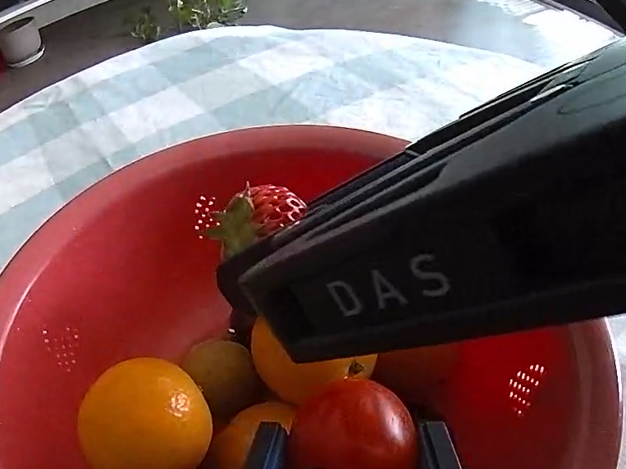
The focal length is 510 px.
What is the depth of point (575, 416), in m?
0.12
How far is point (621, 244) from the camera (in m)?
0.04
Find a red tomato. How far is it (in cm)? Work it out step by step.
Location: (354, 430)
Opposite edges: (291, 431), (417, 440)
Apparent size = √((417 - 291)² + (440 - 431)²) = 126 px
Physical size ≈ 2.9 cm
Depth = focal length · physical size / apparent size = 510 · 2.9 / 126 = 11.7 cm
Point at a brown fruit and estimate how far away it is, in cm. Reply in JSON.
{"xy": [222, 366], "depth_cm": 15.8}
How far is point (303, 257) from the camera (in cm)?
6.6
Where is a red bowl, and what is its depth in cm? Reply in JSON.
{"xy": [112, 282], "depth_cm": 17.3}
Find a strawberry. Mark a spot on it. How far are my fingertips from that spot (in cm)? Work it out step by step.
Where the fingertips would meet: pixel (349, 441), depth ≈ 13.1 cm
Strawberry: pixel (258, 211), depth ≈ 14.8 cm
Ahead = object depth - fingertip depth = 14.8 - 13.1 = 1.7 cm
Right of the fingertips ≈ -2.7 cm
Down from the fingertips ≈ -6.4 cm
Straight-line distance = √(ahead² + right² + down²) = √(1.7² + (-2.7)² + (-6.4)²) = 7.2 cm
